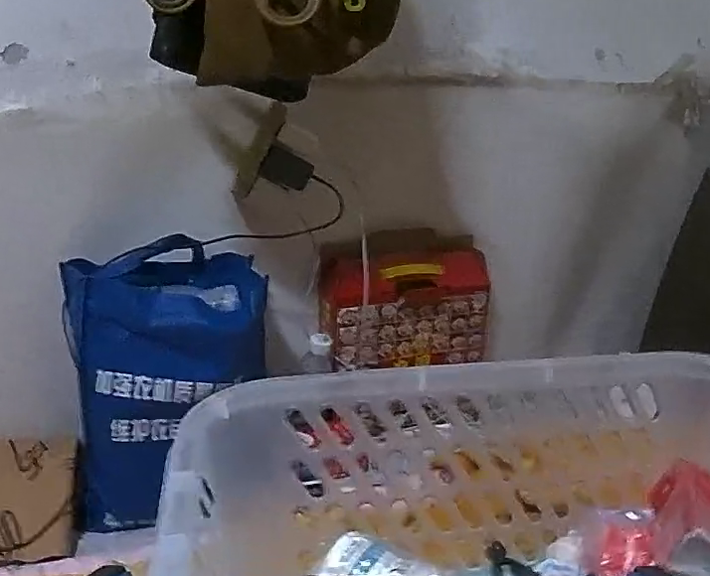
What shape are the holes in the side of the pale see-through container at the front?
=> Mostly rounded ovals
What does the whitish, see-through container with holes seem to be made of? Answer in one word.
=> Plastic
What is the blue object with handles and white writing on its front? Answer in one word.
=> Bag
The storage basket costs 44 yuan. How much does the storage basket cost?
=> 44 yuan
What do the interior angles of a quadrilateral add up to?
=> The interior angles of a quadrilateral add up to 360 degrees.
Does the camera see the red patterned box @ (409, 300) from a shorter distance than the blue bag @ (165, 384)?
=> No.
